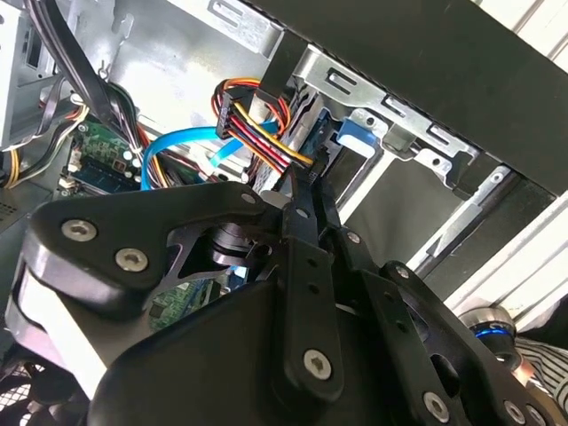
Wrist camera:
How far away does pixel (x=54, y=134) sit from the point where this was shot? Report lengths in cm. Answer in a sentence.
The depth of pixel (x=54, y=134) is 30.0 cm.
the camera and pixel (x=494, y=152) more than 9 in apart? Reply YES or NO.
NO
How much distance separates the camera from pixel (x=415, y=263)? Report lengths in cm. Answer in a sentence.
In this image, the depth of pixel (x=415, y=263) is roughly 17.3 cm.
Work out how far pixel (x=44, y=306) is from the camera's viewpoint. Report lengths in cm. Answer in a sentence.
The range from the camera to pixel (x=44, y=306) is 6.9 cm.
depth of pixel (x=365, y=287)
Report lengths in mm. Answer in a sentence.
Looking through the camera, pixel (x=365, y=287) is about 95 mm away.
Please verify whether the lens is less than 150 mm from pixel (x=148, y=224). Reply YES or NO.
YES
